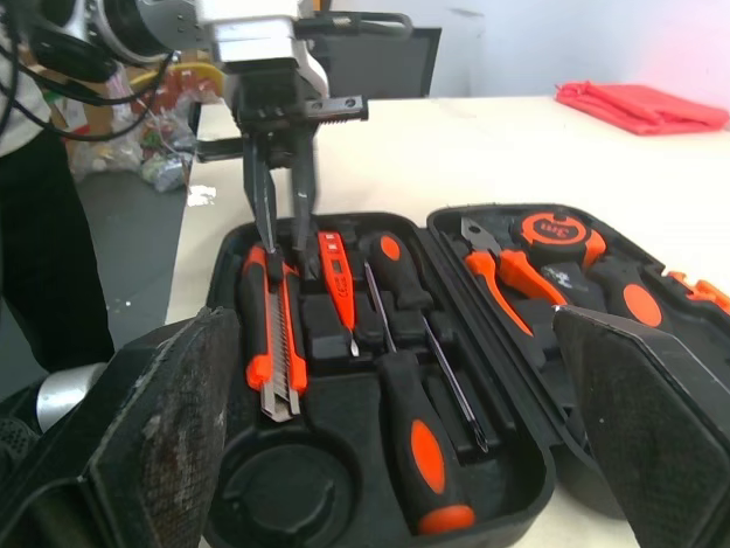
Quick one: depth of the spot at pixel x=529, y=485?
(A) 0.862 m
(B) 0.306 m
(C) 0.513 m
(D) 0.182 m
Answer: (D)
how far apart the spot at pixel x=301, y=9 and the spot at pixel x=626, y=388
(A) 0.123 m
(B) 0.848 m
(C) 0.446 m
(D) 0.234 m
Answer: (D)
Can you tell me which is farther away, the spot at pixel x=259, y=277 or the spot at pixel x=301, y=9?
(A) the spot at pixel x=259, y=277
(B) the spot at pixel x=301, y=9
Answer: (A)
